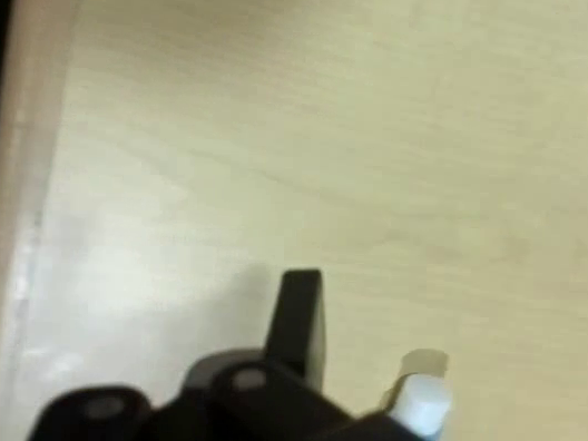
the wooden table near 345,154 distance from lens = 41.6 cm
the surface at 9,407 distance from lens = 43.8 cm
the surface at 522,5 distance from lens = 40.1 cm
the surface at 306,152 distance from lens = 41.1 cm
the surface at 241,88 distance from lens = 39.0 cm
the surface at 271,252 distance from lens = 43.3 cm
